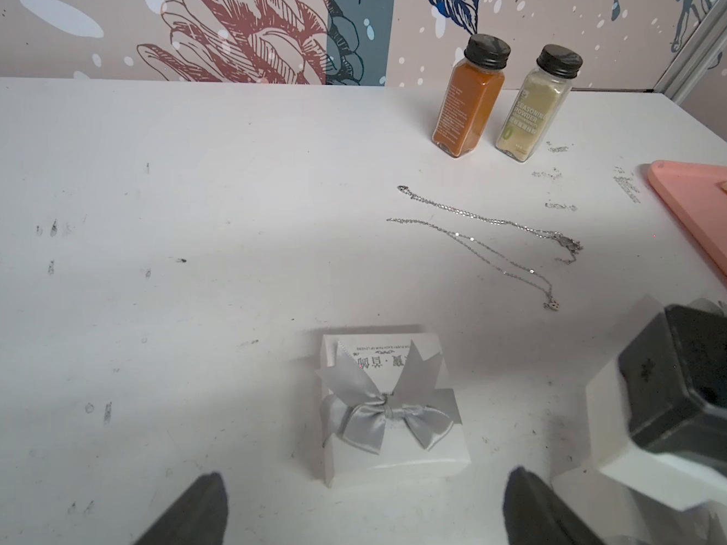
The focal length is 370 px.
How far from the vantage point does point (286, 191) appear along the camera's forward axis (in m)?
0.347

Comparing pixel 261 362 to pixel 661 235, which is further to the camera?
pixel 661 235

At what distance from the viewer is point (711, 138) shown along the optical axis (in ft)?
1.912

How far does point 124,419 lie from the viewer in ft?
0.686

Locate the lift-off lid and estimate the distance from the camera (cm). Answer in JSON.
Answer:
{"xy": [389, 414], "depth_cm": 19.4}

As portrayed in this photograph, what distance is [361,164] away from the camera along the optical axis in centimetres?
39.4

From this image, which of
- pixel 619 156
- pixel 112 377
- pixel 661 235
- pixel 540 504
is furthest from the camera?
pixel 619 156

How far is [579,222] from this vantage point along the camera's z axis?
1.293 feet

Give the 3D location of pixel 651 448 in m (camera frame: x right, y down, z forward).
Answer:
(0.075, 0.043, 0.095)

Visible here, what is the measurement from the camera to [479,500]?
214mm

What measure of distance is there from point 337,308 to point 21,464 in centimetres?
19.3

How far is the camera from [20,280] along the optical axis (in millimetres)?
250

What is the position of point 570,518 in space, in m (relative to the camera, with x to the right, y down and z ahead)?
(0.042, 0.047, 0.074)

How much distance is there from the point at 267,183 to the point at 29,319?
19.9cm

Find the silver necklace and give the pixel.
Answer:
(505, 224)

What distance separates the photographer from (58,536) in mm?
174

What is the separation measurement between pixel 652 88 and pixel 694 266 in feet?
1.644

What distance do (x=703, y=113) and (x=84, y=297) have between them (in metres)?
0.944

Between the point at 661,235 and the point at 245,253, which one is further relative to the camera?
the point at 661,235
